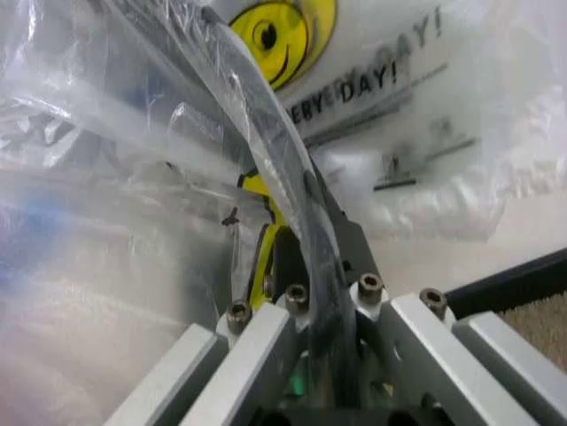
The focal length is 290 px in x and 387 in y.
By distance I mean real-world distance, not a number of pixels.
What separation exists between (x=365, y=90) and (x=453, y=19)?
0.072 metres

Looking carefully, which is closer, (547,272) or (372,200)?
(372,200)

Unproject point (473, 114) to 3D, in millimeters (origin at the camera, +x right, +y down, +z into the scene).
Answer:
(149, -59, 223)

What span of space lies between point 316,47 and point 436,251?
249mm

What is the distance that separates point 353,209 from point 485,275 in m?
0.212

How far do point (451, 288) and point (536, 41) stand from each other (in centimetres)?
26.3

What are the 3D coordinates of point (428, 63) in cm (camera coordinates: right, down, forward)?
(11.2, -8.8, 22.0)

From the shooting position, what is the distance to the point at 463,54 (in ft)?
0.682

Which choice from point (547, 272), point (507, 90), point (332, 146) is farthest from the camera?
point (547, 272)

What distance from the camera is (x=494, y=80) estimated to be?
20.7 cm

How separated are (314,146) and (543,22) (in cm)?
17.7

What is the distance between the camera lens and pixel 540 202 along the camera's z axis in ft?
1.056

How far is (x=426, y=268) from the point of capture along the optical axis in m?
0.373

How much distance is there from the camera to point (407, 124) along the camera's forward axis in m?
0.250

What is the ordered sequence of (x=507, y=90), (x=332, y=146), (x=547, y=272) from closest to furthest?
1. (x=507, y=90)
2. (x=332, y=146)
3. (x=547, y=272)

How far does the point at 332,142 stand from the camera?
282 millimetres

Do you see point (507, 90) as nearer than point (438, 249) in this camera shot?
Yes

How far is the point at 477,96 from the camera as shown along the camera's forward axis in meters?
0.217

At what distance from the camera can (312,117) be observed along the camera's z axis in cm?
27.5

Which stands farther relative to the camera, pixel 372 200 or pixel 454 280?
pixel 454 280

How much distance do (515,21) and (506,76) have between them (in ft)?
0.088

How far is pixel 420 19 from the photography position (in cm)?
20.8

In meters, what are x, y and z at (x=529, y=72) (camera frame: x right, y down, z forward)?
(0.171, -0.075, 0.198)
